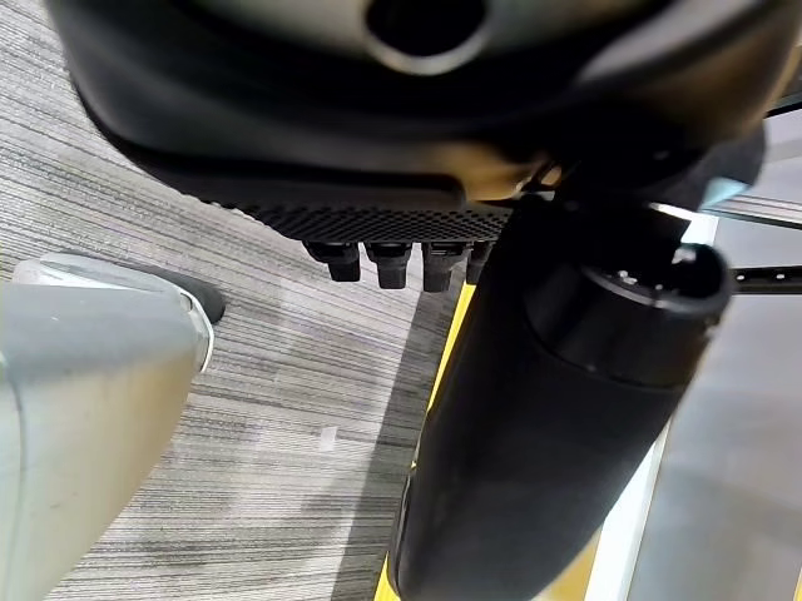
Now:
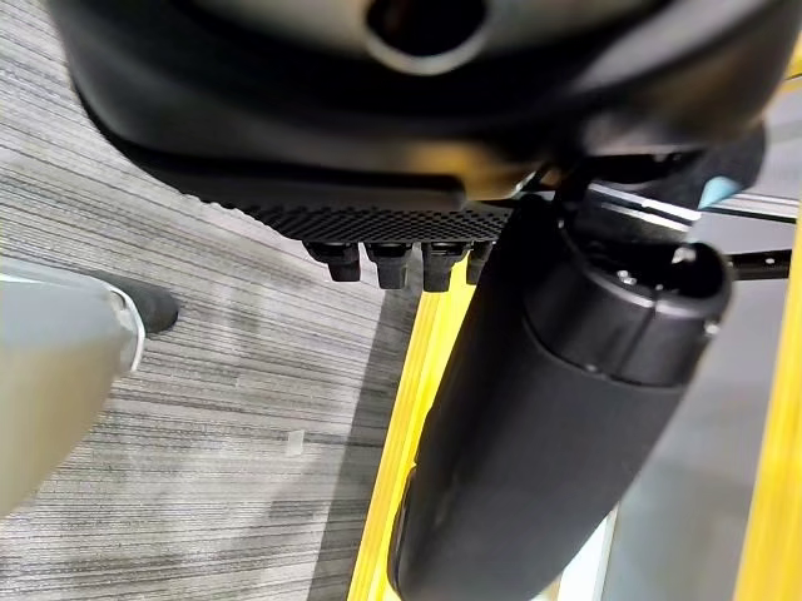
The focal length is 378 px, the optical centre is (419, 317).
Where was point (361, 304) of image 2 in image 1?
[396, 305]
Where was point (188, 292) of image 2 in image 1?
[234, 289]
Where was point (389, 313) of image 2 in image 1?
[422, 314]
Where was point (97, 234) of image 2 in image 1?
[151, 231]
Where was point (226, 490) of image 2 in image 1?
[261, 481]
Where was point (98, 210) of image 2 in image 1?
[153, 208]
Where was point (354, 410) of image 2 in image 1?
[384, 408]
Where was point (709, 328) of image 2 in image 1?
on the gripper
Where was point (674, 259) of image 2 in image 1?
on the gripper
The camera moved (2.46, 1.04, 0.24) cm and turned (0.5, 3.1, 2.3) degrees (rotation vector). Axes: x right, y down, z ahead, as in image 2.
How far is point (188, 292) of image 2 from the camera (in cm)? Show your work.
Same point in image 1: (234, 289)
Lens distortion: small
Without the rotation = (234, 289) rotated by (-0.5, -3.1, -2.3) degrees = (207, 300)
Shift in x = 207 - 188 = 19 px
Pixels from centre = 207 - 419 = -212 px
Depth = (focal length · move right - pixels from centre · move ahead) / shift = (378 · 2.46 - (-212) · 0.24) / 19 = (929.88 - (-50.88)) / 19 = 980.76 / 19 = 51.6 cm
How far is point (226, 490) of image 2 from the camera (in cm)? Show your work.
Same point in image 1: (261, 481)
Lens distortion: small
Without the rotation = (261, 481) rotated by (-0.5, -3.1, -2.3) degrees = (243, 496)
Shift in x = 243 - 226 = 17 px
Pixels from centre = 243 - 419 = -176 px
Depth = (focal length · move right - pixels from centre · move ahead) / shift = (378 · 2.46 - (-176) · 0.24) / 17 = (929.88 - (-42.24)) / 17 = 972.12 / 17 = 57.2 cm
